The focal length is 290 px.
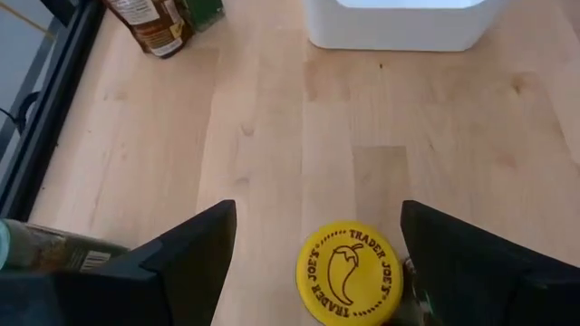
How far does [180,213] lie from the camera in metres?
0.260

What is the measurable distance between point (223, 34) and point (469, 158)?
290 mm

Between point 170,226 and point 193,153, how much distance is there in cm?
7.1

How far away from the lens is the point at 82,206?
269 mm

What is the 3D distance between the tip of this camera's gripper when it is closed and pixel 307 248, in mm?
32

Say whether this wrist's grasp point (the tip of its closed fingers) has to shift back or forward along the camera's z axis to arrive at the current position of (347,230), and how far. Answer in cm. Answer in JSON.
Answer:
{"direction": "forward", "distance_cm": 2.9}

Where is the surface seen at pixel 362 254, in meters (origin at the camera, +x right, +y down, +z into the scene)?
(0.032, 0.040, 0.133)

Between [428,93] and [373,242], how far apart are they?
20.8cm

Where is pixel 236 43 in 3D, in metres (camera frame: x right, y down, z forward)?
(-0.064, -0.139, 0.332)

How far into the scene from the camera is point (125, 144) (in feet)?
0.957

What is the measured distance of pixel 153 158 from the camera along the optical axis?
28.3 centimetres

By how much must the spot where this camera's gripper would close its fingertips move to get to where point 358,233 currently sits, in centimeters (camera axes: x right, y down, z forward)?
(2.1, 1.2, 2.8)

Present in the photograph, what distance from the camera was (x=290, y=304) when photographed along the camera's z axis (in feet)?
0.737

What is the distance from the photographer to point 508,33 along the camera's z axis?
0.307 metres

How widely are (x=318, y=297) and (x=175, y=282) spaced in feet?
0.266

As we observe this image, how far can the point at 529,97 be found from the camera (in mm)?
277

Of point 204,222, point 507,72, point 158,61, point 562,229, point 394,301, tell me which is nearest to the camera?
point 204,222

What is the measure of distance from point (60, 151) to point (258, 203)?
0.702ft

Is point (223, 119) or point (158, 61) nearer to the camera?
point (223, 119)

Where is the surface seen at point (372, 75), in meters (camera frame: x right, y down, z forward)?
(0.081, -0.093, 0.300)

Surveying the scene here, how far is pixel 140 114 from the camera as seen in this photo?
30.5 centimetres

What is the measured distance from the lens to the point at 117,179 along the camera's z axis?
278 millimetres

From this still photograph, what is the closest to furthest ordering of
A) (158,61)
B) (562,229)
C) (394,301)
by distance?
(394,301) < (562,229) < (158,61)

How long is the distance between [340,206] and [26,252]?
0.207 meters

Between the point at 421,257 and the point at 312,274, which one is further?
the point at 312,274

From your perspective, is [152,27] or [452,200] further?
[152,27]

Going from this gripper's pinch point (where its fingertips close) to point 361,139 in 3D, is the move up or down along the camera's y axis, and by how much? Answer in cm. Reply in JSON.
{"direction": "up", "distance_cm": 4.4}
